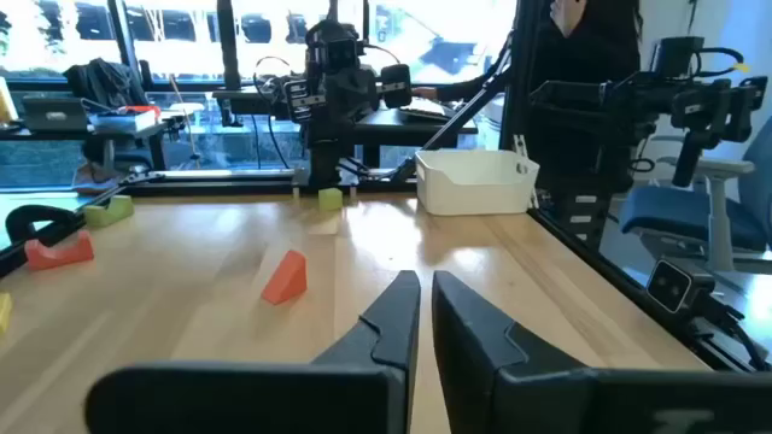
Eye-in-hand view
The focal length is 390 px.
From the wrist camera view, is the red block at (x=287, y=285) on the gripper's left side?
yes

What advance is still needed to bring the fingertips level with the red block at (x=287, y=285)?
approximately 27.5 centimetres

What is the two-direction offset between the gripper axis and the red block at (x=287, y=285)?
left 12.1 centimetres, down 15.3 centimetres

